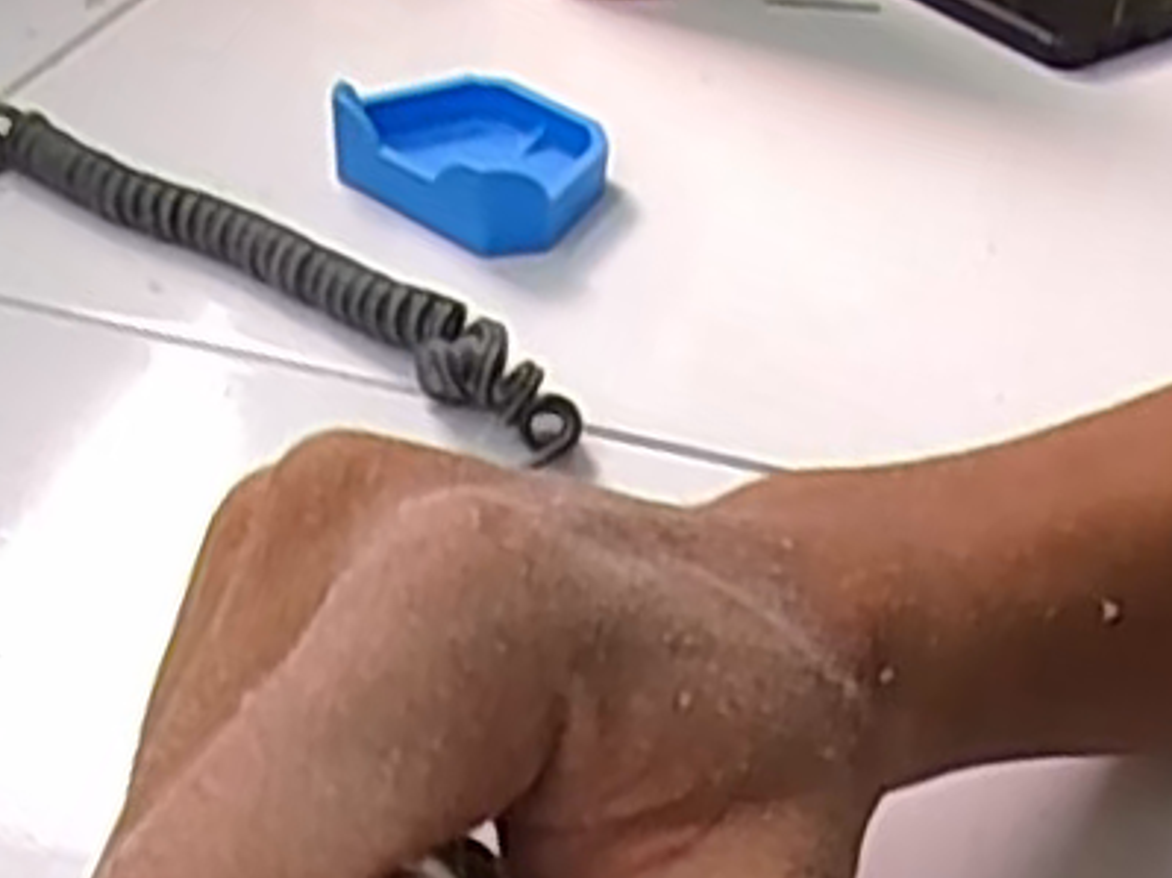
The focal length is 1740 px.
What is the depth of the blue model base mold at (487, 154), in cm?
50.9
